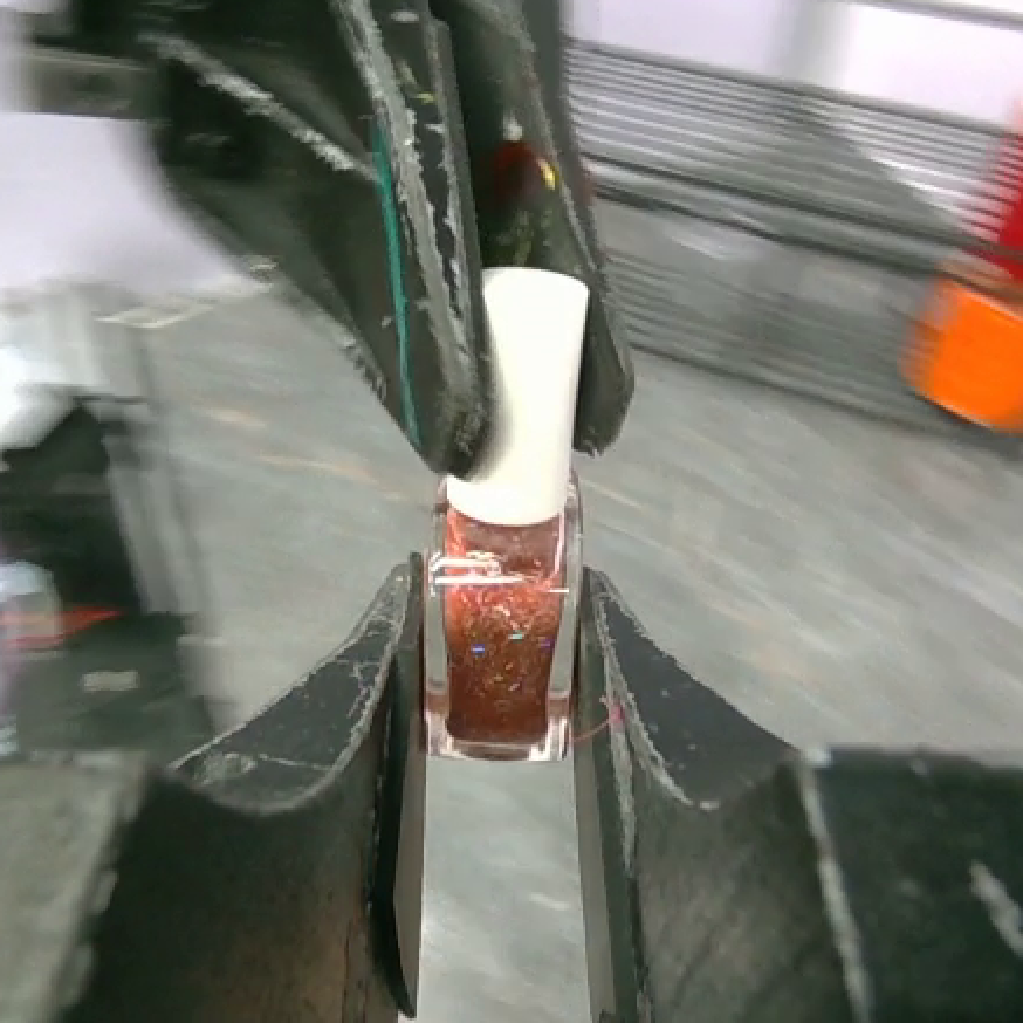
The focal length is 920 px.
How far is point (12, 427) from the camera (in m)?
0.452
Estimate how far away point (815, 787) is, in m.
0.041
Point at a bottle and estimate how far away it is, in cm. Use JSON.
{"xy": [509, 553], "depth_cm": 11.5}
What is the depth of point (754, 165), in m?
0.876
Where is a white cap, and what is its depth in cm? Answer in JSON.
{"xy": [534, 307], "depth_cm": 10.8}
